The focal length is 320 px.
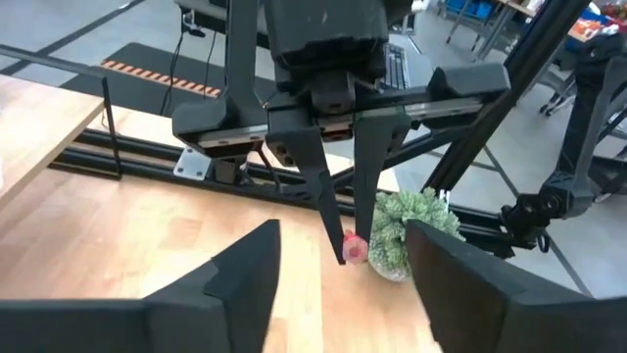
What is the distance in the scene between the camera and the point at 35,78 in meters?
1.95

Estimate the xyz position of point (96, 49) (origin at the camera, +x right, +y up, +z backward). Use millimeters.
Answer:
(-1640, 971, -2345)

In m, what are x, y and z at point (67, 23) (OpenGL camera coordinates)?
(-1.993, 1.253, -2.514)

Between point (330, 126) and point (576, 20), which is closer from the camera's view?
point (330, 126)

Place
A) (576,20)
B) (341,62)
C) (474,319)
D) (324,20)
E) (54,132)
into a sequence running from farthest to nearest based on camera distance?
(576,20), (54,132), (341,62), (324,20), (474,319)

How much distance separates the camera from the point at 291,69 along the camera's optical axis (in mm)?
158

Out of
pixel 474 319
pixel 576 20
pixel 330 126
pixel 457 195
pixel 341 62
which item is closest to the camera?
pixel 474 319

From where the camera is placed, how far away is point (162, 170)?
0.52 meters

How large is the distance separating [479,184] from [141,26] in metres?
3.19

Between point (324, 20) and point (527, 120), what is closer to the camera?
point (324, 20)

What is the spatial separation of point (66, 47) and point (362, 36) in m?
2.94

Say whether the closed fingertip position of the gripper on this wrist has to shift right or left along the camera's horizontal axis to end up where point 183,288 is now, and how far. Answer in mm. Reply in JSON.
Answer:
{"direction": "left", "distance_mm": 36}

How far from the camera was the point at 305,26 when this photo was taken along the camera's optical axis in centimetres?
12.6

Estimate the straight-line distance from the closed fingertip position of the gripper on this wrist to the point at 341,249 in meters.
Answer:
0.07

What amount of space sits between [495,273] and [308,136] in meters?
0.12

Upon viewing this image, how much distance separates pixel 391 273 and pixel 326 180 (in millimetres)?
338

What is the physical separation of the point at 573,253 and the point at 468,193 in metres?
0.78

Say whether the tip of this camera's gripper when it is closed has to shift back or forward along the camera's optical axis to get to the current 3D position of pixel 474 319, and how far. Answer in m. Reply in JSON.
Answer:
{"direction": "back", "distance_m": 0.041}

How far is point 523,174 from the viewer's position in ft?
9.14

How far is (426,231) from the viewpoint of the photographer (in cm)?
9.3

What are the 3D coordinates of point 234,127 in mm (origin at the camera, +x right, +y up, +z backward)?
(-48, 30, -187)

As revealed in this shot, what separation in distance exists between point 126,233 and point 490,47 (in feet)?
18.69

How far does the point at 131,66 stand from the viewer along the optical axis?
2.30 m

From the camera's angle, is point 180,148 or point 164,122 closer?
point 180,148

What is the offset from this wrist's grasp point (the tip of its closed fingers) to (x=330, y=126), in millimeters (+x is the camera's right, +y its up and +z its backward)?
(-2, 50, -74)

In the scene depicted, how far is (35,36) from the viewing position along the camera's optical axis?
2.26 metres

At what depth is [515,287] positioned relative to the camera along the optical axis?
61 millimetres
